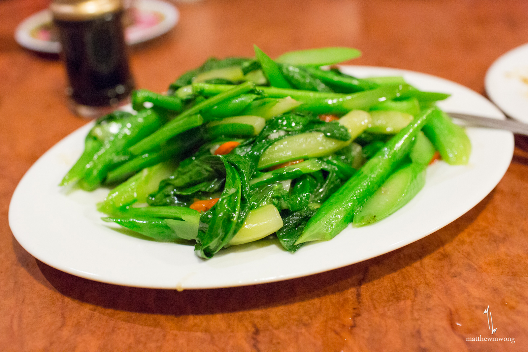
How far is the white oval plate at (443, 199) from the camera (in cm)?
45.2
